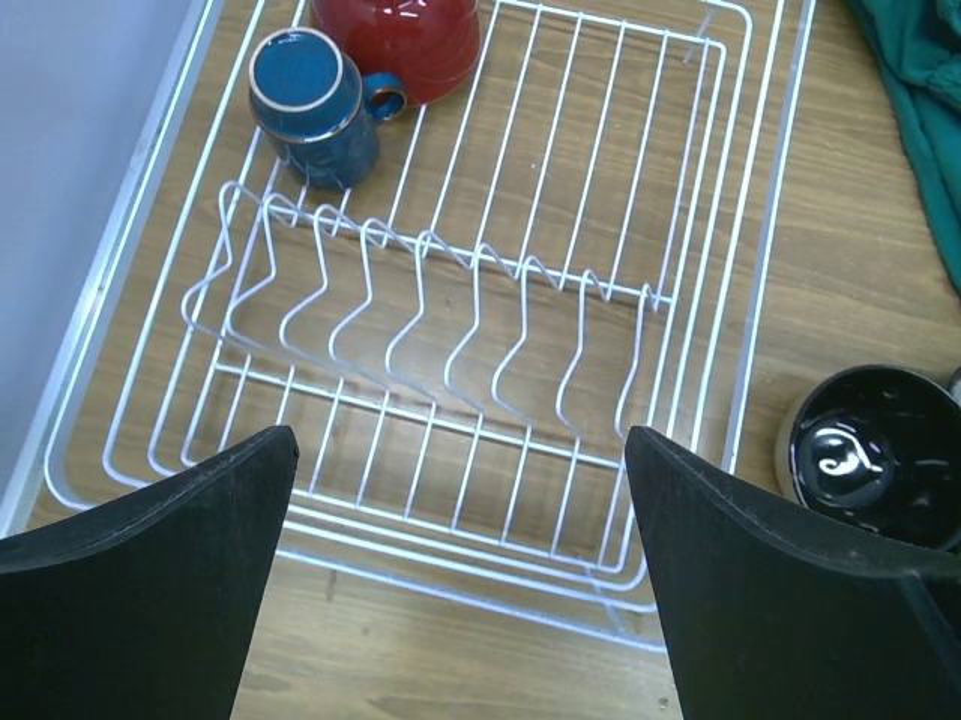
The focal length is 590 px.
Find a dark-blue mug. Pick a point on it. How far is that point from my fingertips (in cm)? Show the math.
Where the fingertips would meet: at (459, 441), depth ≈ 14.9 cm
Dark-blue mug: at (319, 111), depth ≈ 31.2 cm
Ahead = object depth - fingertip depth = 31.2 - 14.9 = 16.3 cm
Right of the fingertips ≈ -8.2 cm
Down from the fingertips ≈ -15.5 cm
Distance = sqrt(ahead^2 + right^2 + down^2) = sqrt(16.3^2 + (-8.2)^2 + (-15.5)^2) = 23.9 cm
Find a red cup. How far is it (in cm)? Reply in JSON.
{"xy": [425, 41], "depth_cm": 36.0}
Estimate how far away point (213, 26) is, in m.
0.428
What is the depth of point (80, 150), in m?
0.387
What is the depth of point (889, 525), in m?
0.355
